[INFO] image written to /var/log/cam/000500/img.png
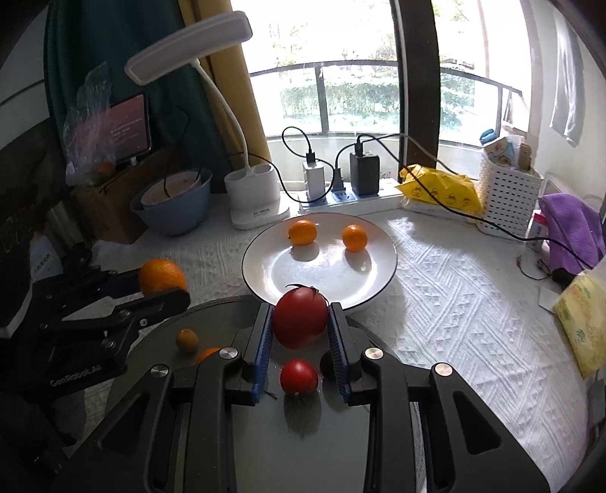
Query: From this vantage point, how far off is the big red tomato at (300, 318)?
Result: 10.5 cm
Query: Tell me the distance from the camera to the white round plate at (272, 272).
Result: 28.1 cm
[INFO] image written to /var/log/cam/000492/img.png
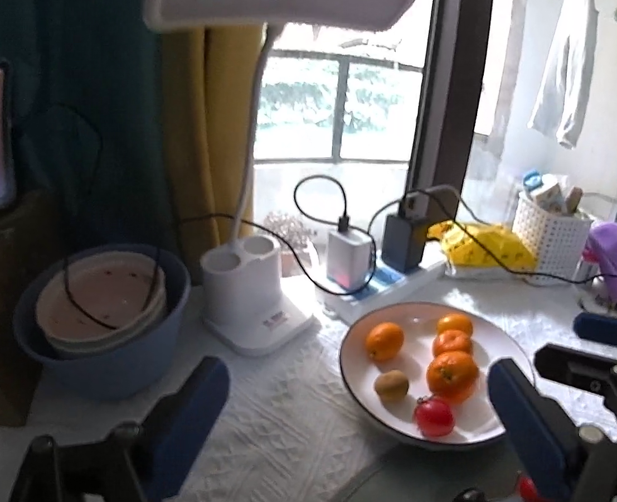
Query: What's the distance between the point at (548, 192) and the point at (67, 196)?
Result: 61.9 cm
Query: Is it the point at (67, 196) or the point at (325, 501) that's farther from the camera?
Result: The point at (67, 196)
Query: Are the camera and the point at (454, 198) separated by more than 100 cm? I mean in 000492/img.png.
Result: No
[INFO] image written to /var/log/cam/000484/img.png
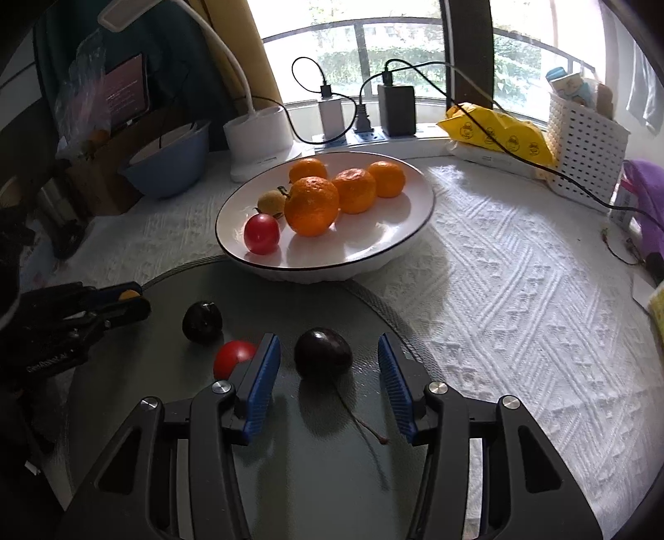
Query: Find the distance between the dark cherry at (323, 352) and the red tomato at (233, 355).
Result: 4.4 cm
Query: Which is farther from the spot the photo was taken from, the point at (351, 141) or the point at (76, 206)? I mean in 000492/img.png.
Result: The point at (351, 141)
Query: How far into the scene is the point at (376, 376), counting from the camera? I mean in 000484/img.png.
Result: 12.2 cm
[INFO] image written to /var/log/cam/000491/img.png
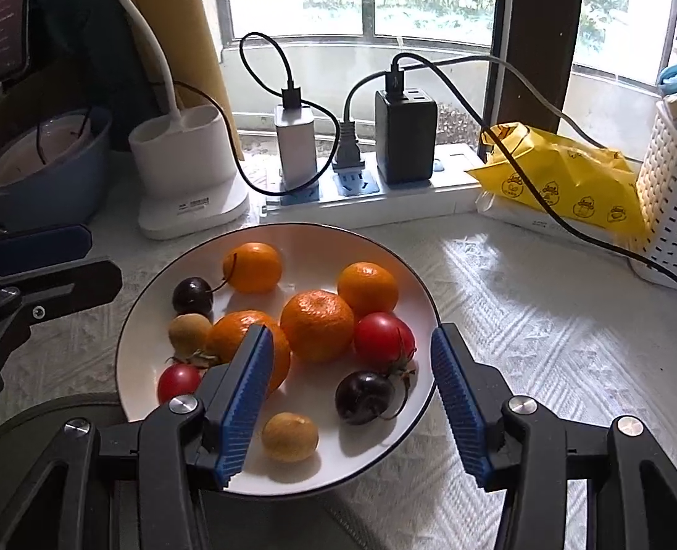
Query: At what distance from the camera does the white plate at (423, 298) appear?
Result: 20.7 cm
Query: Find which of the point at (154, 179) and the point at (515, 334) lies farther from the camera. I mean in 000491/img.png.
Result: The point at (154, 179)
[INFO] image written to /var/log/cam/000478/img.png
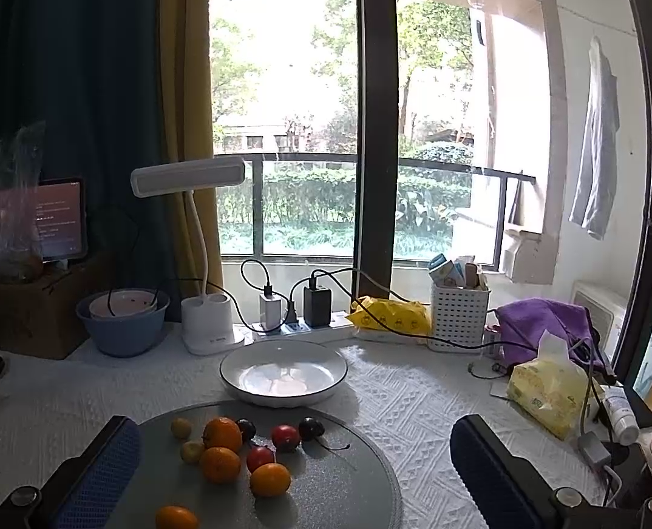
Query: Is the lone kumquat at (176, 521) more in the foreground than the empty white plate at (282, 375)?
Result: Yes
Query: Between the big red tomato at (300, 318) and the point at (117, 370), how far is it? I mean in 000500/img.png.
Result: 9.7 cm
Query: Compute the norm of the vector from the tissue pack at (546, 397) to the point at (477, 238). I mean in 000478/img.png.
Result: 201.5 cm
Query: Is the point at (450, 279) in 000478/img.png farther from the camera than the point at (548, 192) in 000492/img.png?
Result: Yes
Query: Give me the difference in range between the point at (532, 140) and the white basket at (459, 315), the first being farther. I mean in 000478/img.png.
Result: 139.2 cm
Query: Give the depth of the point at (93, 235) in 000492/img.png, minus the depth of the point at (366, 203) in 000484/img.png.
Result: 15.1 cm
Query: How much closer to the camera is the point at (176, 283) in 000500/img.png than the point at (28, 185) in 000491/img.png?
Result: 8.0 cm
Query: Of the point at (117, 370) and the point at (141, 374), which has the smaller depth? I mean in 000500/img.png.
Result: The point at (117, 370)
